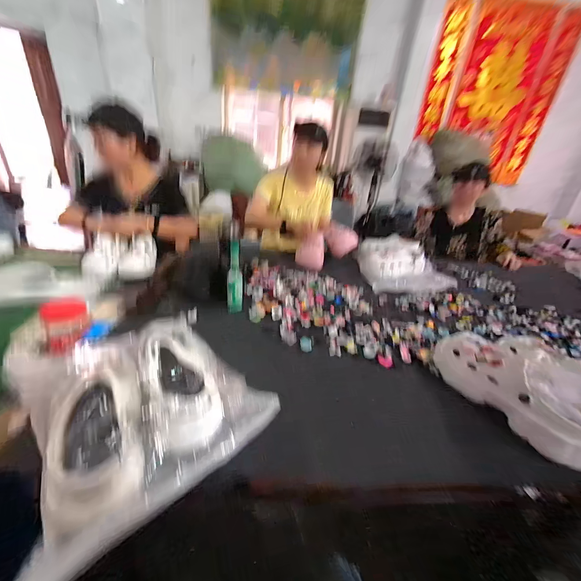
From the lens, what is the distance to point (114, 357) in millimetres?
423

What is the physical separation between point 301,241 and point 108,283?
0.719 meters

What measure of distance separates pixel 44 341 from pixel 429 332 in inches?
36.36

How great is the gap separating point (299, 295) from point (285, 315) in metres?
0.114

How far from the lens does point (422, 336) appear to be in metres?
0.676

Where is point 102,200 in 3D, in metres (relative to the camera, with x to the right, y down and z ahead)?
(-0.854, -0.409, 1.224)

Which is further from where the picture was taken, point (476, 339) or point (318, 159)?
point (318, 159)

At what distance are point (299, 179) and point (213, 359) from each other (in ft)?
3.257

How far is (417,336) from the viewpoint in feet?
2.224

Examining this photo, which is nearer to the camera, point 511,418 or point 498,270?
point 511,418

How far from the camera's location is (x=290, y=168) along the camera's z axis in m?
1.210

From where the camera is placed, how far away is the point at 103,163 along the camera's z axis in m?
1.171

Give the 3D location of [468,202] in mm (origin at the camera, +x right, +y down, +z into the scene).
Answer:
(980, -484, 1480)

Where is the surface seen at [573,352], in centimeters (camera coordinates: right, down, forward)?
(74.5, 16.3, 71.1)

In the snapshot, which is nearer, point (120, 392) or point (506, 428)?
point (120, 392)

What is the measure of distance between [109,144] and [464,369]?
1.428 meters

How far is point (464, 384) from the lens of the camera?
53.2 cm

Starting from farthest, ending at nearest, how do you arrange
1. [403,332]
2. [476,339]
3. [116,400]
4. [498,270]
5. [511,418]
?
1. [498,270]
2. [403,332]
3. [476,339]
4. [511,418]
5. [116,400]

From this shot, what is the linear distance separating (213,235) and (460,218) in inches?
85.93

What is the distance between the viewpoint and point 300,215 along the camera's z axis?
1314mm

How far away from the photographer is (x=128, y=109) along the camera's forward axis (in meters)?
1.091

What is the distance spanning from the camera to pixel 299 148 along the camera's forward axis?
3.841 ft

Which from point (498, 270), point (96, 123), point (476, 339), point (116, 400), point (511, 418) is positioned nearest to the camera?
point (116, 400)
